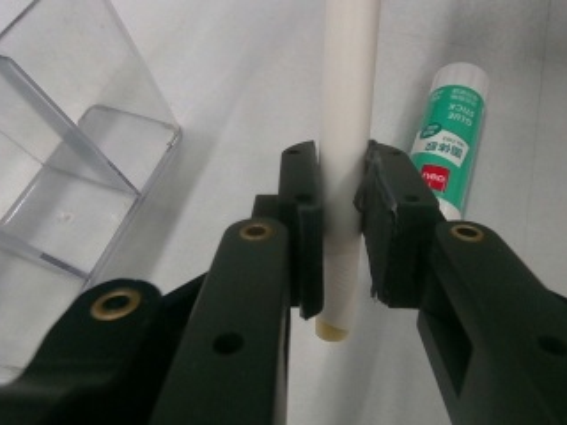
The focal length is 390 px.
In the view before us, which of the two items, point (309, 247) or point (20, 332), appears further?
point (20, 332)

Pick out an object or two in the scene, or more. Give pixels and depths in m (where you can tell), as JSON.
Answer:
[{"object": "white tube", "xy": [346, 133], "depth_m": 0.097}, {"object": "clear organizer", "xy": [45, 167]}]

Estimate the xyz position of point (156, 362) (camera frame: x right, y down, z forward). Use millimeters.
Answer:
(-20, 23, 61)

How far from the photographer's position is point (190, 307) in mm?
75

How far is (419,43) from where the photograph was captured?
0.669 ft

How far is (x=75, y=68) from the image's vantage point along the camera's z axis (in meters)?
0.130

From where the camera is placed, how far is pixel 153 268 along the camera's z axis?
16.6 cm

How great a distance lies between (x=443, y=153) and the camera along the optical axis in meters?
0.143

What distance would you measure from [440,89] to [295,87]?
0.075 meters

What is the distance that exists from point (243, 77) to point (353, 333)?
0.144 m

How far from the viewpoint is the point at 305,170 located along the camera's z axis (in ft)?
0.322

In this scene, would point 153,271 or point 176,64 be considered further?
point 176,64

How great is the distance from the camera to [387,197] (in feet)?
0.277

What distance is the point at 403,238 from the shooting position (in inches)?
3.17

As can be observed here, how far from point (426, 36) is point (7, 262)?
0.763 feet

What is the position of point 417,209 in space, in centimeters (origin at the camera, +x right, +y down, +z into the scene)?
(2.8, -0.1, 7.9)

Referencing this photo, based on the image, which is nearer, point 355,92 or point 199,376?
point 199,376
